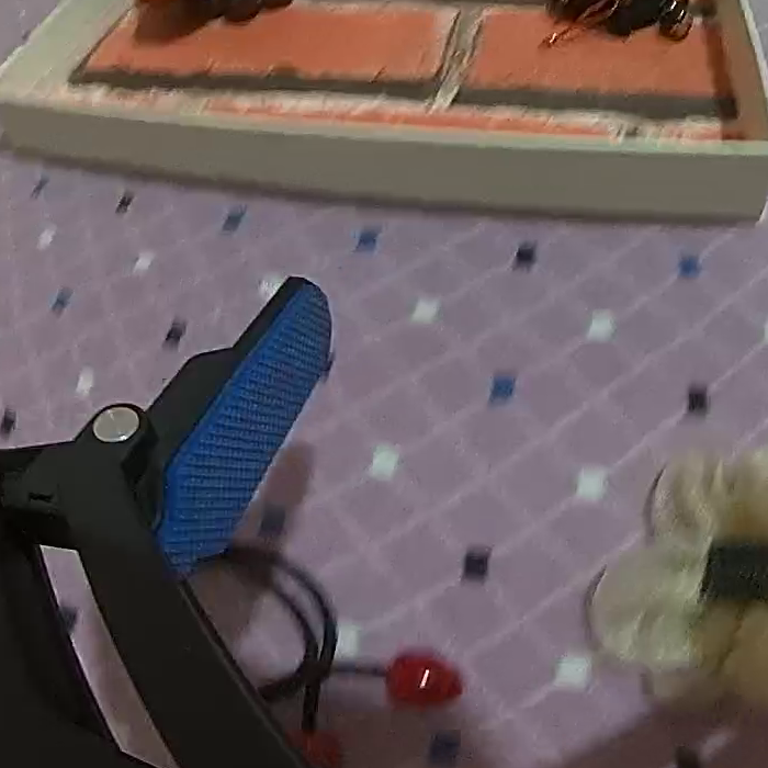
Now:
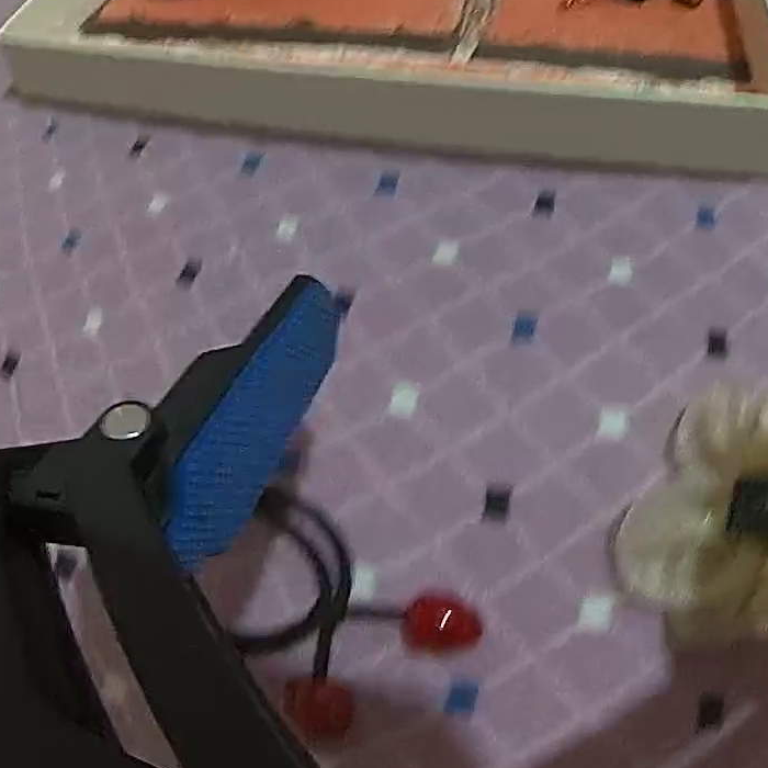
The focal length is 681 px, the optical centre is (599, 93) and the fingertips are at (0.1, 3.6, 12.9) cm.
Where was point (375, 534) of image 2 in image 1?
[358, 594]
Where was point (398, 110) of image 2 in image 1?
[377, 164]
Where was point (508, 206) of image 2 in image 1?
[487, 261]
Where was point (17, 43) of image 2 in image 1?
[4, 98]
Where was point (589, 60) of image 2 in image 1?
[572, 102]
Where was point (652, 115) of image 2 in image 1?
[633, 165]
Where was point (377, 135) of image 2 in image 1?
[358, 189]
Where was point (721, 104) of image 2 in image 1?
[703, 153]
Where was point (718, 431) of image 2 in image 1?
[694, 492]
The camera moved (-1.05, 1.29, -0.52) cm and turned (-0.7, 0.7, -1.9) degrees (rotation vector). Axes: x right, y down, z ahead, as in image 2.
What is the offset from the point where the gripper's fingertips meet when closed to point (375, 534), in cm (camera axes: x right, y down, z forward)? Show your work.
Same point in image 1: (358, 594)
Lens distortion: too large to triangulate
Estimated depth ≈ 12.7 cm
Right of the camera ≈ -5.2 cm
Down from the camera ≈ 10.2 cm
From the fingertips = (right, down, depth) − fingertips = (-5.2, 10.2, 12.7) − (0.1, 3.6, 12.9) = (-5.3, 6.6, -0.2) cm
Would the fingertips close on that exact spot? no
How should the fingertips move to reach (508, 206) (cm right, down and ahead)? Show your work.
Same point in image 1: (487, 261)
Lens distortion: small
Without the rotation = (487, 261) rotated by (0.7, -0.7, 1.9) degrees = (473, 249)
Disparity in y = 249 − 206 = 43 px
Pixels from centre = 249 − 93 = 156 px
Depth = (focal length × move down − pixels from centre × move ahead) ÷ disparity = (681 × 1.29 − 156 × (-0.52)) ÷ 43 = (878.49 − (-81.12)) ÷ 43 = 959.61 ÷ 43 = 22.3 cm
Right of the camera = (x − centre x) × depth ÷ focal length = (508 − 599) × 22.3 ÷ 681 = -3.0 cm
Down from the camera = (y − centre y) × depth ÷ focal length = (206 − 93) × 22.3 ÷ 681 = 3.7 cm
From the fingertips = (right, down, depth) − fingertips = (-3.0, 3.7, 22.3) − (0.1, 3.6, 12.9) = (-3.1, 0.1, 9.4) cm
Would the fingertips close on that exact spot? no
